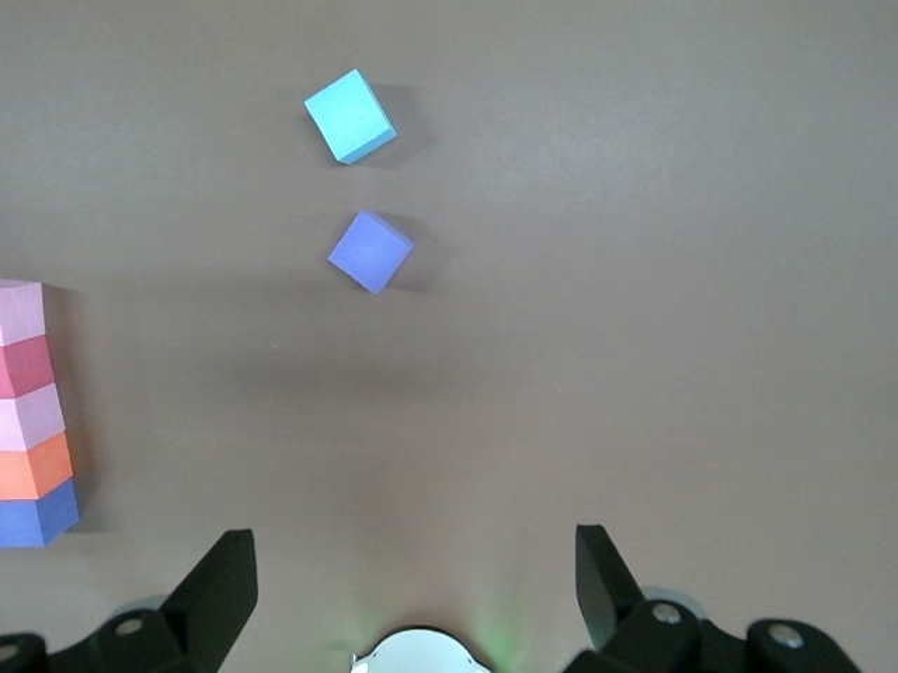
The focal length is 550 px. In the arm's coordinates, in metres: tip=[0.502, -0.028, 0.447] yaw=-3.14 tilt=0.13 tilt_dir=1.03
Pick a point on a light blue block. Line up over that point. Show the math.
Light blue block: at (347, 112)
Spot straight below the gripper: (465, 300)
Gap right in the picture ≈ -0.109 m
Gap up in the picture ≈ 0.188 m
Picture right, in the arm's axes = (cos(yaw), sin(yaw)) = (cos(-3.14), sin(-3.14)) = (-1.000, -0.002)
Picture up, in the arm's axes = (-sin(yaw), cos(yaw)) = (0.002, -1.000)
Move = gap right × picture right + gap up × picture up = -0.109 × (-1.000, -0.002) + 0.188 × (0.002, -1.000) = (0.109, -0.188) m
New position = tip + move = (0.502, -0.028) + (0.109, -0.188) = (0.611, -0.216) m
Distance to move = √(0.109² + (-0.188)²) = 0.217 m
Lined up to begin with (within 0.02 m)? 0.217 ≥ 0.02, so no
